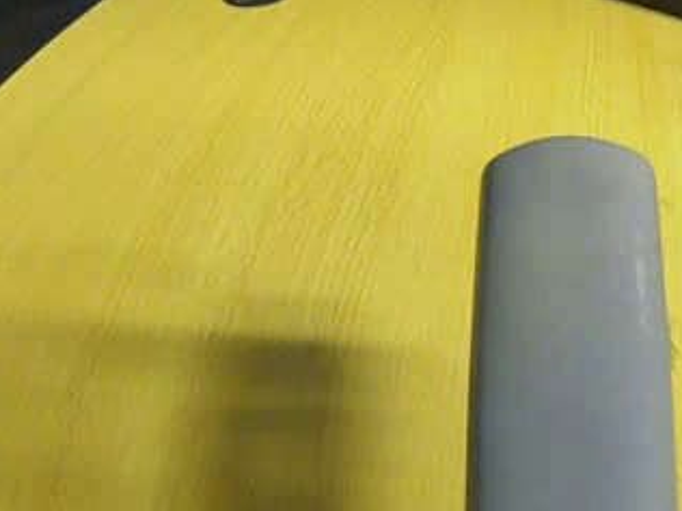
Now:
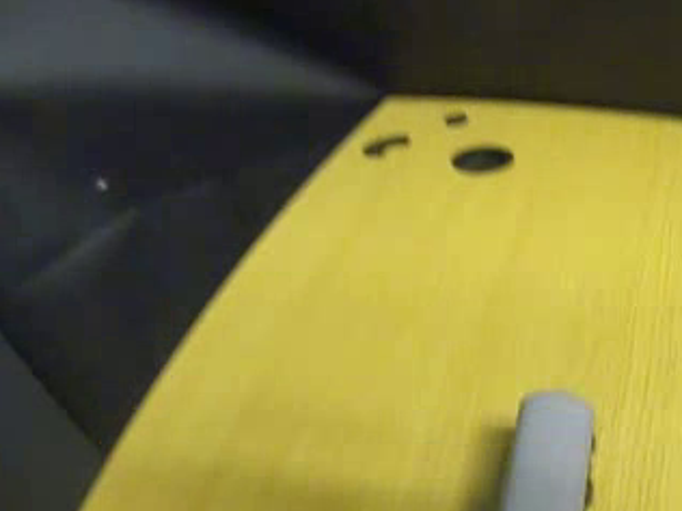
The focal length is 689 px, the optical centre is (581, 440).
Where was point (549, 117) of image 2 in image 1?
out of view
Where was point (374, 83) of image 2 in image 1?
out of view
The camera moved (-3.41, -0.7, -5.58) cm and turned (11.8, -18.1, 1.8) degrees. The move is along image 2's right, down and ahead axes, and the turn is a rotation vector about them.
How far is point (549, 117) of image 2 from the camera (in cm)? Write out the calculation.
Same point in image 1: out of view, so can't triangulate
Depth ≈ 60.2 cm
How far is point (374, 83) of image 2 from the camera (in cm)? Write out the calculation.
Same point in image 1: out of view, so can't triangulate
Depth ≈ 56.7 cm
